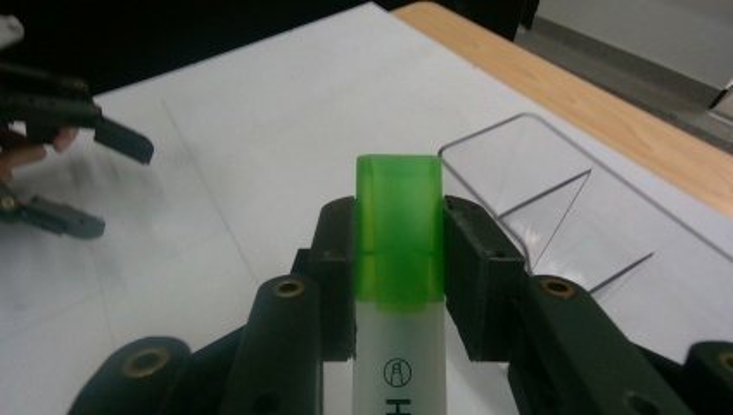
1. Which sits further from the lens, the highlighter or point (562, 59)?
point (562, 59)
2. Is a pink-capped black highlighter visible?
nope
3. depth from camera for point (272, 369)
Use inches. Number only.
2.0
